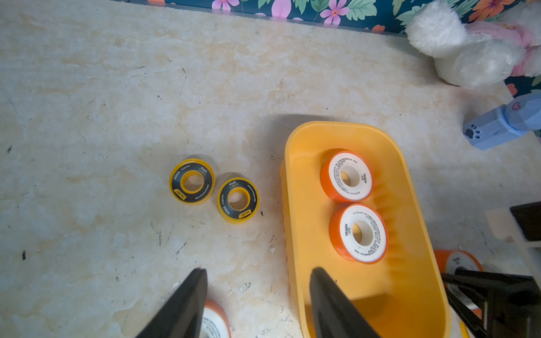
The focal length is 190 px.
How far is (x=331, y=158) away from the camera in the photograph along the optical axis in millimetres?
270

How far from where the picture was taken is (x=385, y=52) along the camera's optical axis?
16.49 inches

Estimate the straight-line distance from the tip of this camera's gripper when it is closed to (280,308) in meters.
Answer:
0.171

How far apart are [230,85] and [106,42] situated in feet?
0.687

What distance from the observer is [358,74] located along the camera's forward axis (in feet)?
1.250

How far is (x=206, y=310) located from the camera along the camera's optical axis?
192 mm

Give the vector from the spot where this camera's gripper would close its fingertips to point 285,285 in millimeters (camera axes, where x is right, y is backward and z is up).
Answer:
(27, -141, -86)

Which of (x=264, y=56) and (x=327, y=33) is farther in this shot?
(x=327, y=33)

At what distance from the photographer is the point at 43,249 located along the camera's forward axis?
20.7 centimetres

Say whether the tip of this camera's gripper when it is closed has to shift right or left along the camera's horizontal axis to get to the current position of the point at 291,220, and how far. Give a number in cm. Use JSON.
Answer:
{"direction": "right", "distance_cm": 2.9}

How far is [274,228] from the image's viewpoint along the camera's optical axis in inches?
10.11

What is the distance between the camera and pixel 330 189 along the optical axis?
26.3cm

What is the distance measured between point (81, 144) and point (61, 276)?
14.9 centimetres

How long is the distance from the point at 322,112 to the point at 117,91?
1.076ft

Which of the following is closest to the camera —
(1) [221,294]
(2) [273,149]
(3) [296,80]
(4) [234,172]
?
(1) [221,294]

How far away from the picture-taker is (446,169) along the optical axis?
0.341 metres

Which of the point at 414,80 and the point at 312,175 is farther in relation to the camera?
the point at 414,80

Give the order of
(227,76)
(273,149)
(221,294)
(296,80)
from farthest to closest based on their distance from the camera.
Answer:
1. (296,80)
2. (227,76)
3. (273,149)
4. (221,294)

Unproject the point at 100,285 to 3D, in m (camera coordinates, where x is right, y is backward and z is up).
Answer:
(-0.178, -0.205, -0.119)

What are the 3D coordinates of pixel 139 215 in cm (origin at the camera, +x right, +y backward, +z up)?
(-15.4, -23.4, -5.4)

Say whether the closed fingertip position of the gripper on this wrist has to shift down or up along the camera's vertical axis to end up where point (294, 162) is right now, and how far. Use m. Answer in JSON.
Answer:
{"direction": "up", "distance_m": 0.060}

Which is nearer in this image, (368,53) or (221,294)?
(221,294)

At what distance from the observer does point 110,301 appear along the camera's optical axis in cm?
20.3

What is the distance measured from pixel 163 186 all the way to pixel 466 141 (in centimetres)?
55.3

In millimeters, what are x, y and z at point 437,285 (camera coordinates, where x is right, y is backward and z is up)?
(185, -200, -116)

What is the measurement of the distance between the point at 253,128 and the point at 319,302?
0.252 metres

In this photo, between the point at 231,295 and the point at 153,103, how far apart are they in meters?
0.273
